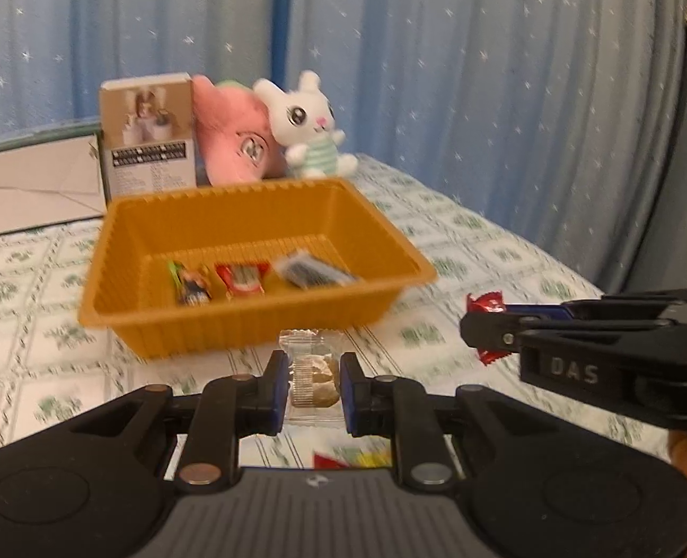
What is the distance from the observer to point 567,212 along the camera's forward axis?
109.0cm

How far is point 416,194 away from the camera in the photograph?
632mm

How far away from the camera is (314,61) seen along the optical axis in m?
0.704

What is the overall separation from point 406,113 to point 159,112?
589 mm

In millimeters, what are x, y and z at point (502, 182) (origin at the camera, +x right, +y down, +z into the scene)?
(442, -261, 1007)

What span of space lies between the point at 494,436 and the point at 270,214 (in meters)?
0.400

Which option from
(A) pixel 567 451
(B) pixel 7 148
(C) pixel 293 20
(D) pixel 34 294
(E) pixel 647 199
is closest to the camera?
(A) pixel 567 451

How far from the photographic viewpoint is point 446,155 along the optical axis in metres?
0.941

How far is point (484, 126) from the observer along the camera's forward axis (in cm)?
88.5

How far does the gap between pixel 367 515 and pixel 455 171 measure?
999mm

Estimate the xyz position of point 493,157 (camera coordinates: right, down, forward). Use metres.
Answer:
(0.388, -0.306, 0.928)

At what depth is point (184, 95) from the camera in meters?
0.477

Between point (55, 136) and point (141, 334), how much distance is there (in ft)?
1.213

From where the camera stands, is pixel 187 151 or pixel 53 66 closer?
pixel 187 151

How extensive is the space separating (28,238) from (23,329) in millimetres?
217

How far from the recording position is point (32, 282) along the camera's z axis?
336 millimetres

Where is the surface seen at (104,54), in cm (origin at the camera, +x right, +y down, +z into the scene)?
(-51.3, -48.8, 64.2)

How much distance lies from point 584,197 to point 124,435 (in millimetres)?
1282

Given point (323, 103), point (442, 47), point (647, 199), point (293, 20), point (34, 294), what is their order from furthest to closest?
point (647, 199), point (442, 47), point (293, 20), point (323, 103), point (34, 294)

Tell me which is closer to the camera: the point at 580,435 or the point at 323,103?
the point at 580,435

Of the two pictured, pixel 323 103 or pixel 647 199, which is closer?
pixel 323 103

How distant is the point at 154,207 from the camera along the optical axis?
15.20 inches

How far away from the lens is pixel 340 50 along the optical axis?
702mm
